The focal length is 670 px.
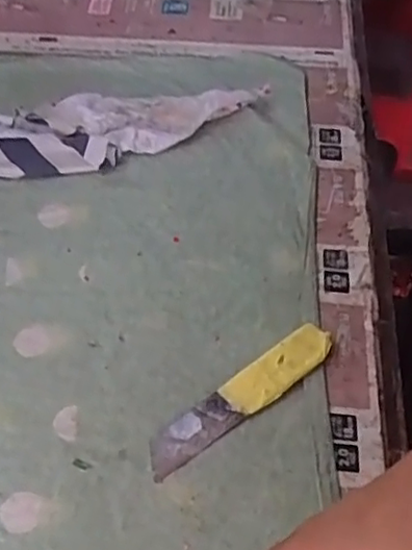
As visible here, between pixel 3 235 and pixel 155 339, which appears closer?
pixel 155 339

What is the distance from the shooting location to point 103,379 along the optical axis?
0.309 meters

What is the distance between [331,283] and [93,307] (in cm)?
12.3

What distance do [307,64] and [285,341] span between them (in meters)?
0.222

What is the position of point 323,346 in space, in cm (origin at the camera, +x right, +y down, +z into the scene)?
(5.5, 3.4, 31.8)

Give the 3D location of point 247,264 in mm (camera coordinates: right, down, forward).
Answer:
(21, -5, 352)

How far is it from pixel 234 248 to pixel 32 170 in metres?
0.126

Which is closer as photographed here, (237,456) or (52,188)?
(237,456)

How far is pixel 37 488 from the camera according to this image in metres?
0.275

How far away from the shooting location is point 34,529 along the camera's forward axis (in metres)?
0.264

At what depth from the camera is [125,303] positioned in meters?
0.336

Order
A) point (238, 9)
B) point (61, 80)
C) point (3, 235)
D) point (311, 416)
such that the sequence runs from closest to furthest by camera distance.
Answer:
point (311, 416), point (3, 235), point (61, 80), point (238, 9)

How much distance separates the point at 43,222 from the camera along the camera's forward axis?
14.51 inches

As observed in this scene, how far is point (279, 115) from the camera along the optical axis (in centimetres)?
42.2

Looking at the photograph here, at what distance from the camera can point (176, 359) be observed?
1.039 ft

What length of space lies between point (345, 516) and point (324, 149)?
0.837 feet

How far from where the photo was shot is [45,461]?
0.283m

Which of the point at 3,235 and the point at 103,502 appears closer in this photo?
the point at 103,502

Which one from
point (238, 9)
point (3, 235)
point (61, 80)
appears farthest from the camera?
point (238, 9)

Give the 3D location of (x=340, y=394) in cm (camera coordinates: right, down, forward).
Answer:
(6.3, 5.6, 31.1)

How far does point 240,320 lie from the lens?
0.332m

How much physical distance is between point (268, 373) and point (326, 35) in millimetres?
272

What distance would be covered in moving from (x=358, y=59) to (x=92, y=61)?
18.1 cm
